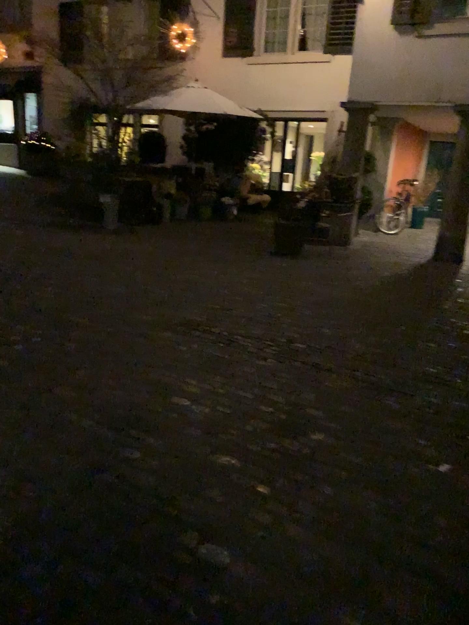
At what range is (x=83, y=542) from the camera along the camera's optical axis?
5.68ft

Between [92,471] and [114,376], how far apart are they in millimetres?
941

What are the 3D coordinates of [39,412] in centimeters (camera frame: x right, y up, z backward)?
(-94, -52, -251)

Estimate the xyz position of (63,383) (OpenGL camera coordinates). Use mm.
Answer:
(-932, -426, -2842)

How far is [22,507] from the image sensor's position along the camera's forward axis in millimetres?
1843

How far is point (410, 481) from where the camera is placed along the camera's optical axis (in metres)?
2.28

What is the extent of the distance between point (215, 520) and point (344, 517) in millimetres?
500

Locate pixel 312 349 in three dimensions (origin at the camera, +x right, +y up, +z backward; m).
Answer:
(0.58, -0.32, -3.79)

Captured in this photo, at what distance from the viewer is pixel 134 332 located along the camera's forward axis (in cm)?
373

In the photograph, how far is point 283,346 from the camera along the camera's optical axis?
12.4 ft

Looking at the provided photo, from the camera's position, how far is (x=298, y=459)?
238cm

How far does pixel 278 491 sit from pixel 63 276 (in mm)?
3482

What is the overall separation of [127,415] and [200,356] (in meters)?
0.92

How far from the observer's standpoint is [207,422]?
8.62 ft

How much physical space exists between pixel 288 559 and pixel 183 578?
361 mm

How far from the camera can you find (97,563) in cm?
166

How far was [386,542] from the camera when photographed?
6.09ft

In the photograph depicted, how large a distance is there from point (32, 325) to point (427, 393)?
2691mm

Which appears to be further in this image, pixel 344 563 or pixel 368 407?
pixel 368 407
